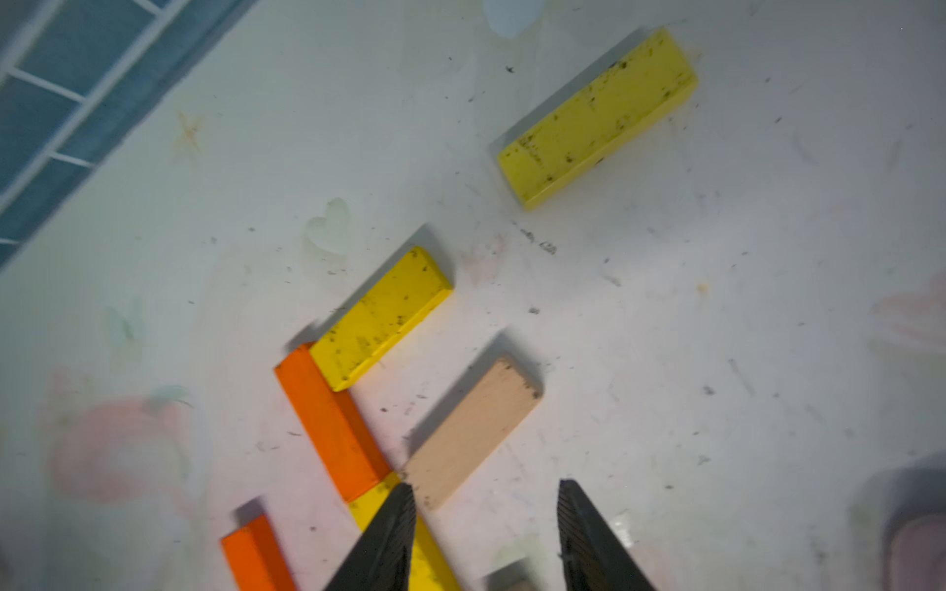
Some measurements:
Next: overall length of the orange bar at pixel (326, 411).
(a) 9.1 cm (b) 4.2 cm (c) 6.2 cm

a

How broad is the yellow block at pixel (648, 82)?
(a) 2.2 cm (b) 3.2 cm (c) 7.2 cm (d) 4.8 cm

b

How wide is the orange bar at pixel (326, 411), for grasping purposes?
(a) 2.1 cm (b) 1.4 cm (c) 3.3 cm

c

